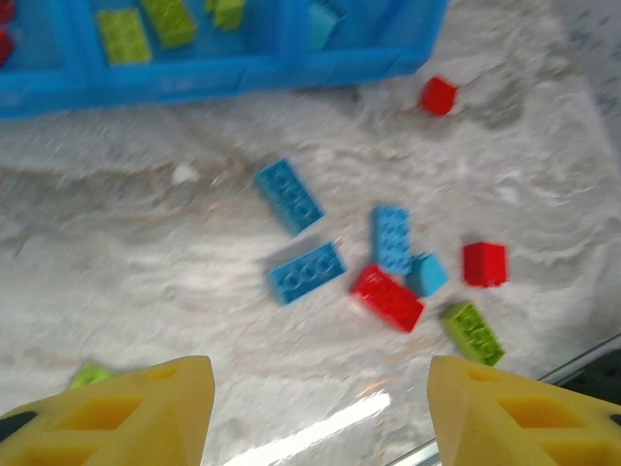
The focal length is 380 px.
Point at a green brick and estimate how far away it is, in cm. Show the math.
Pixel: (477, 344)
Edges: (457, 345), (488, 326)
Span in pixels = sqrt((488 - 457)^2 + (345 - 326)^2) = 36 px
Actual span: about 3.5 cm
Depth = focal length * actual span / span in pixels = 380 * 3.5 / 36 = 36.9 cm
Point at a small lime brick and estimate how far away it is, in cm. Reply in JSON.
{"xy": [91, 373], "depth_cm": 26.5}
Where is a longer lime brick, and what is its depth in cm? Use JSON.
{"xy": [173, 21], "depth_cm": 33.0}
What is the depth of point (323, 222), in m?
0.361
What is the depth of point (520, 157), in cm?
47.0
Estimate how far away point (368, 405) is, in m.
0.337
